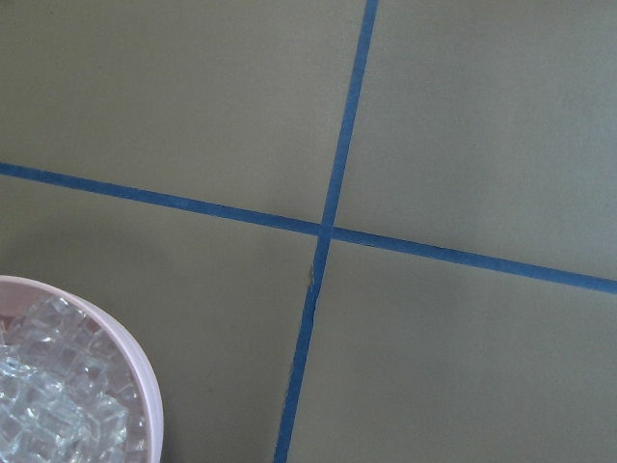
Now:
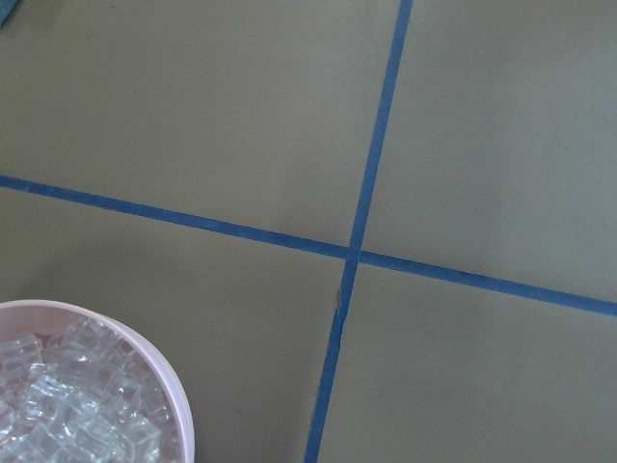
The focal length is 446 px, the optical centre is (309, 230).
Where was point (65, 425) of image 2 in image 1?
[27, 407]
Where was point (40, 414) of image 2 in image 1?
[2, 395]
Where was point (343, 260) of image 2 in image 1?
[316, 237]
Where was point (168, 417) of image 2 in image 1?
[135, 395]
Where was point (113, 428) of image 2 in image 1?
[78, 408]
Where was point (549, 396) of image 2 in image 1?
[520, 368]
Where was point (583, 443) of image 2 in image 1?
[554, 413]
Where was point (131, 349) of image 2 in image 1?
[98, 328]
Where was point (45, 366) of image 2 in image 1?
[8, 347]
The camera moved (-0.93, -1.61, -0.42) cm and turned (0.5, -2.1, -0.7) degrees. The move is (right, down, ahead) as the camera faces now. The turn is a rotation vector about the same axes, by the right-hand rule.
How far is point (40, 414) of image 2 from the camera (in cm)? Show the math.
In image 1: (2, 395)
Lens distortion: small
Corrected for the turn = (2, 395) rotated by (-0.5, 2.1, 0.7) degrees = (23, 392)
Disparity in y = 392 - 414 = -22 px
Pixels from centre = 392 - 230 = 162 px
Depth = (focal length × move down - pixels from centre × move ahead) / disparity = (446 × (-1.61) - 162 × (-0.42)) / (-22) = (-718.06 - (-68.04)) / (-22) = -650.02 / (-22) = 29.5 cm
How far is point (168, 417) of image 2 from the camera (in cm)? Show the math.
In image 1: (135, 395)
Lens distortion: small
Corrected for the turn = (135, 395) rotated by (-0.5, 2.1, 0.7) degrees = (151, 395)
Disparity in y = 395 - 417 = -22 px
Pixels from centre = 395 - 230 = 165 px
Depth = (focal length × move down - pixels from centre × move ahead) / disparity = (446 × (-1.61) - 165 × (-0.42)) / (-22) = (-718.06 - (-69.3)) / (-22) = -648.76 / (-22) = 29.5 cm
